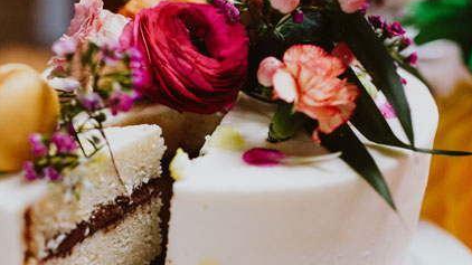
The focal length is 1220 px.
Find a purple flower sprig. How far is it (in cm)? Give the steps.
Pixel: (84, 105)
Opposite edges: (34, 180), (120, 47)
Size in the image = √((120 − 34)² + (180 − 47)²) = 158 px
Actual size ≈ 5.4 cm
Depth = focal length × actual size / size in the image = 1220 × 5.4 / 158 = 41.7 cm
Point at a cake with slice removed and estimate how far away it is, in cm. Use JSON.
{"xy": [285, 257], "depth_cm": 42.8}
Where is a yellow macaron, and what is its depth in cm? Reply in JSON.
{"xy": [10, 115], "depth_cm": 40.1}
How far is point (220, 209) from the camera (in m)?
0.418
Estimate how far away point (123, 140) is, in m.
0.443
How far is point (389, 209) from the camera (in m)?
0.444
